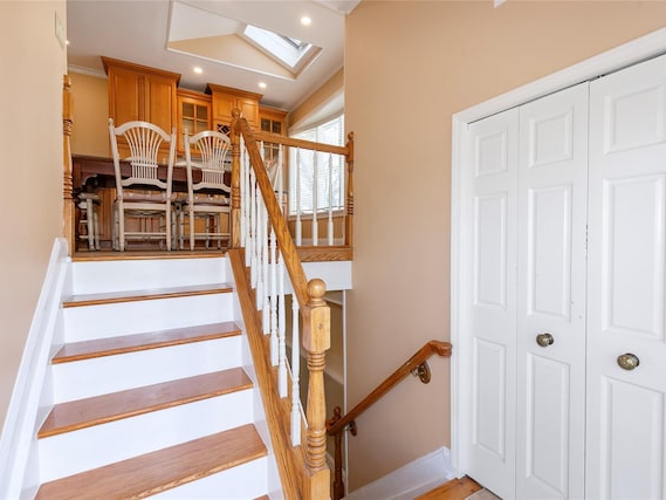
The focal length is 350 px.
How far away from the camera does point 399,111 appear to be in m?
2.32

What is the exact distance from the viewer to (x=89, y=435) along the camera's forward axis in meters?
1.31

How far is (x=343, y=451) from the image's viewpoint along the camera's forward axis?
3180mm

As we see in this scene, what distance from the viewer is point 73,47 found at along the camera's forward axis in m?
4.10

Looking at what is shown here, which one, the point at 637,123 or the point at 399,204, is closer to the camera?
the point at 637,123

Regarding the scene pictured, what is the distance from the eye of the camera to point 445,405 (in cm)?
199

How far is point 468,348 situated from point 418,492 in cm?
87

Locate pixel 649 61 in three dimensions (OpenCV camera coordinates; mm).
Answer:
(1100, -655, 1209)

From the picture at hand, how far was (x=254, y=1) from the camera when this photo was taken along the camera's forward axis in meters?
2.91

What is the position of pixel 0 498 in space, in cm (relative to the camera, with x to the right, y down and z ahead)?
(-97, 72, 105)

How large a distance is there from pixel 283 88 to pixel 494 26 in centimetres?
393

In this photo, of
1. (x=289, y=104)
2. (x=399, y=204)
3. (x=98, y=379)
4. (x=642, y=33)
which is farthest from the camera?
(x=289, y=104)

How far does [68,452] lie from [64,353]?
42 centimetres

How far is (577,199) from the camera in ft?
4.64

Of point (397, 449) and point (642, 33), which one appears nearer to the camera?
point (642, 33)

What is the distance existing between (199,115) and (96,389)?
14.8 feet

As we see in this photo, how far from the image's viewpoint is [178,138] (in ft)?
15.7

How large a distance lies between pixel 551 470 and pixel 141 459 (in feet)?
5.60

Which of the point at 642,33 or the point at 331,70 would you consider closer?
the point at 642,33

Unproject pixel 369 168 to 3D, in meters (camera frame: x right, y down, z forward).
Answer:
(0.27, -0.61, 2.63)

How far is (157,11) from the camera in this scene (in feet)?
11.5

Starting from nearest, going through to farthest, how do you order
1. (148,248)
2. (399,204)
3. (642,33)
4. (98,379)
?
(642,33)
(98,379)
(399,204)
(148,248)

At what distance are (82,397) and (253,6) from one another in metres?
3.04
